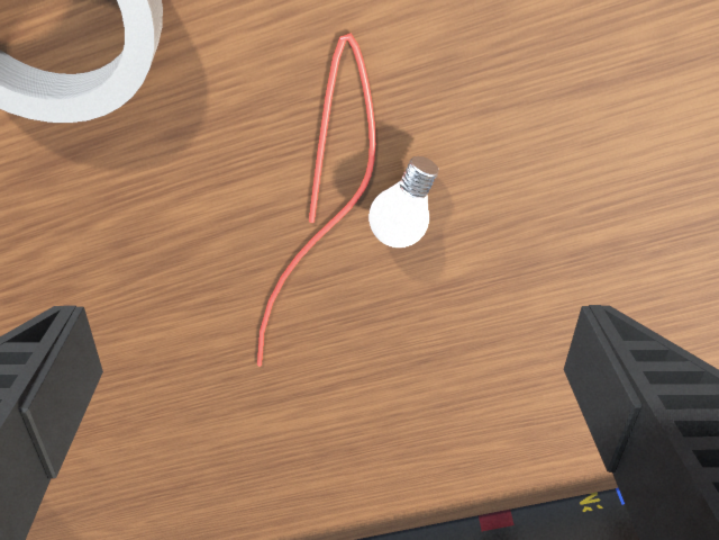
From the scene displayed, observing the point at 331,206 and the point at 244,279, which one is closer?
the point at 331,206

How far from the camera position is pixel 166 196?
0.35m

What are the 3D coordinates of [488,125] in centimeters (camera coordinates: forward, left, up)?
(33.3, -7.0, 7.8)

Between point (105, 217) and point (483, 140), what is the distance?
0.22 meters

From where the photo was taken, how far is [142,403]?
0.49 m

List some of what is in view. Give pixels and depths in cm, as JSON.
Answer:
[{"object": "bulb", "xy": [404, 206], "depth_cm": 33.4}]

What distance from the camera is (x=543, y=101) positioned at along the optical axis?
325 millimetres

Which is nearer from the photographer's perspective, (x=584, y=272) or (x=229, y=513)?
(x=584, y=272)

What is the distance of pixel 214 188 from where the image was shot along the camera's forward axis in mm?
350

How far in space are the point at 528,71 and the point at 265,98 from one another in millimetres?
134

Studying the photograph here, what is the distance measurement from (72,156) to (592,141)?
0.933ft

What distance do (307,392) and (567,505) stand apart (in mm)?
398

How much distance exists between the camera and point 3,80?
27.6 cm

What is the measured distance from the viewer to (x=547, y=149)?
1.138ft

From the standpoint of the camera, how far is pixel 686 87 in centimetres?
32.5

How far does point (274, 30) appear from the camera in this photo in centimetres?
28.9

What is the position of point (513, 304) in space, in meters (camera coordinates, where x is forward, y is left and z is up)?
(0.440, -0.110, -0.024)

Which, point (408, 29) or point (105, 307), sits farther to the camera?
point (105, 307)
